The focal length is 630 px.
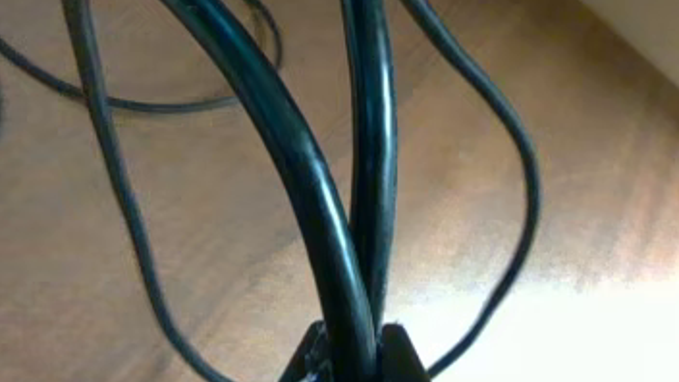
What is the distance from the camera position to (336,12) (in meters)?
0.51

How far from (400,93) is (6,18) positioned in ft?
0.94

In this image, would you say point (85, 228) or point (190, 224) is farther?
point (190, 224)

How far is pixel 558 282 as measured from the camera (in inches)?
19.34

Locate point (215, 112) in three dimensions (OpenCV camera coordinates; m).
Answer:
(-0.085, -0.055, 0.435)

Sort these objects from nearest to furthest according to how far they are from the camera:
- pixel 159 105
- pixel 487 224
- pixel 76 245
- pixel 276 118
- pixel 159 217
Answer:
1. pixel 276 118
2. pixel 76 245
3. pixel 159 217
4. pixel 159 105
5. pixel 487 224

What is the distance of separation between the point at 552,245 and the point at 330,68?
0.747 feet

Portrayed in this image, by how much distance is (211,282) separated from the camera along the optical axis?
390mm

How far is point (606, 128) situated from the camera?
1.918ft

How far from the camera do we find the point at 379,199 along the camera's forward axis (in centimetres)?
8.6

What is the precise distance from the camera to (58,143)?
1.269ft

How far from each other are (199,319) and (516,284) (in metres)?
0.24

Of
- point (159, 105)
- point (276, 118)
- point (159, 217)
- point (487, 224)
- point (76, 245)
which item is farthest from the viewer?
point (487, 224)

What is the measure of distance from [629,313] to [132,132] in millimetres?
406

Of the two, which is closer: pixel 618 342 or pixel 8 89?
pixel 8 89

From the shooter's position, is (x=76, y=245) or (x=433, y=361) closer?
(x=76, y=245)

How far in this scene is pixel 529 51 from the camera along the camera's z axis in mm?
587

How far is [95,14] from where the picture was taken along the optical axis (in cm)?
42.8

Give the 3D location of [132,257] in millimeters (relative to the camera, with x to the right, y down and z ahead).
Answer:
(-121, 38, 378)

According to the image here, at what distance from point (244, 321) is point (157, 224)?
0.259 feet

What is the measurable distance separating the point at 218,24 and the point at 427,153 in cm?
42.1

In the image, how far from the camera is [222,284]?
0.39 m

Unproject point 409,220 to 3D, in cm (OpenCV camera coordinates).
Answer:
(5.2, 2.1, 46.1)
